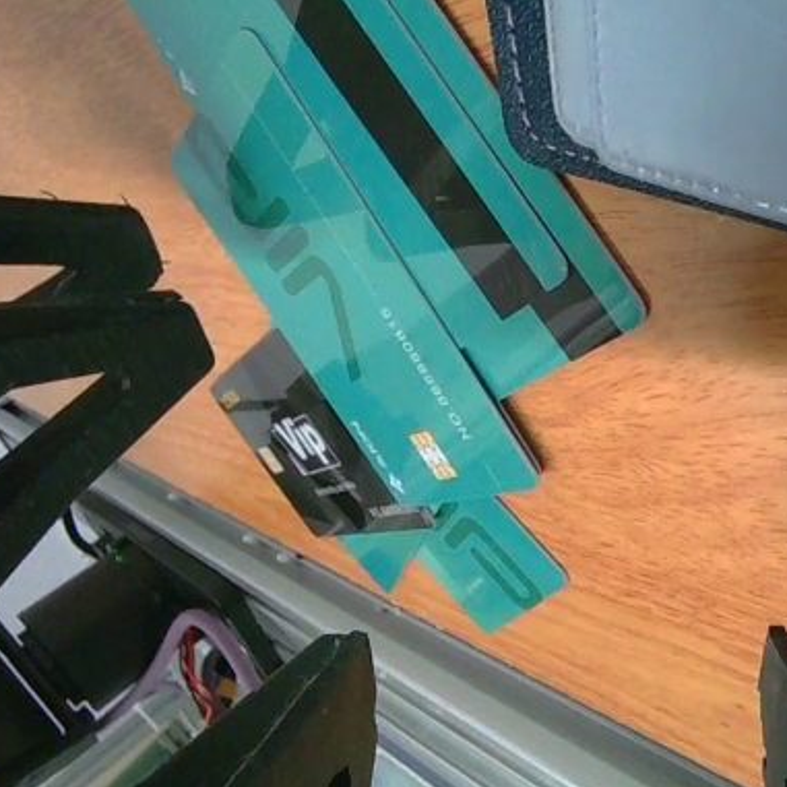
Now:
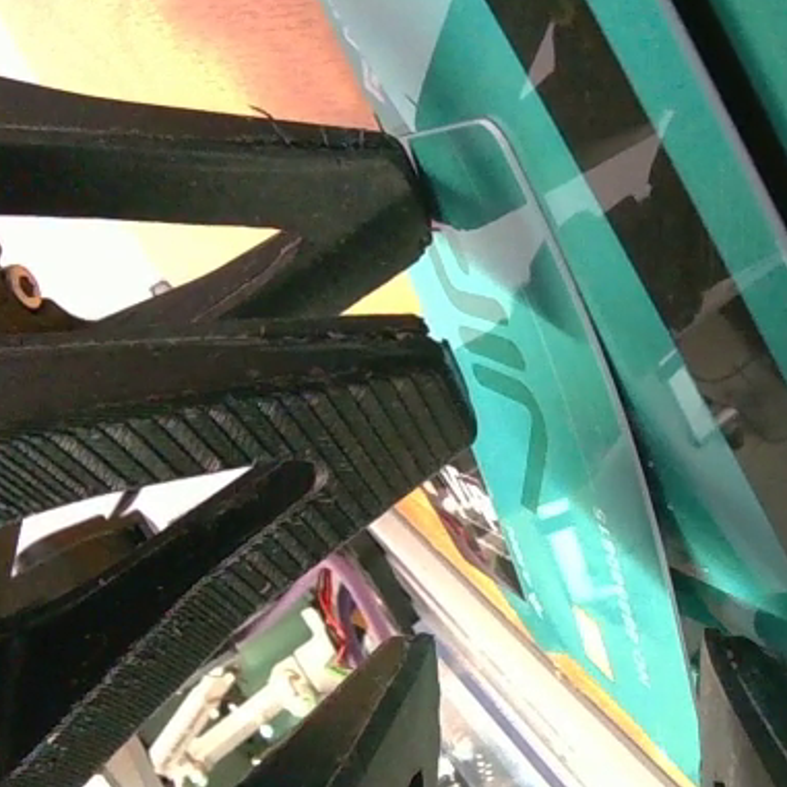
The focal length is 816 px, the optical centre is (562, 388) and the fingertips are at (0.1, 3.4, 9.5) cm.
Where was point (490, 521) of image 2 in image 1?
[321, 452]
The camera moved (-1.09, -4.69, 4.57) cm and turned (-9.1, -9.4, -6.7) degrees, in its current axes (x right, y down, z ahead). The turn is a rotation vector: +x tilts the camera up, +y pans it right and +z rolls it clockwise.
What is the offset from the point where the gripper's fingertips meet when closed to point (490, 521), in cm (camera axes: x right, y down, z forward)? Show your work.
Same point in image 1: (321, 452)
Lens distortion: small
Corrected for the turn = (321, 452) rotated by (9.1, 9.4, 6.7) degrees = (462, 302)
Parallax in y = 302 - 521 = -219 px
Pixels from centre = 302 - 388 = -86 px
Depth = (focal length * move down - pixels from centre * move ahead) / parallax = (816 * (-4.69) - (-86) * 4.57) / (-219) = (-3827.04 - (-393.02)) / (-219) = -3434.02 / (-219) = 15.7 cm
Right of the camera = (x - centre x) * depth / focal length = (490 - 562) * 15.7 / 816 = -1.4 cm
Down from the camera = (y - centre y) * depth / focal length = (521 - 388) * 15.7 / 816 = 2.6 cm
Offset = (right, down, depth) - fingertips = (-1.4, 2.6, 15.7) - (0.1, 3.4, 9.5) = (-1.5, -0.8, 6.2) cm
Would closing now pinch that exact spot? no
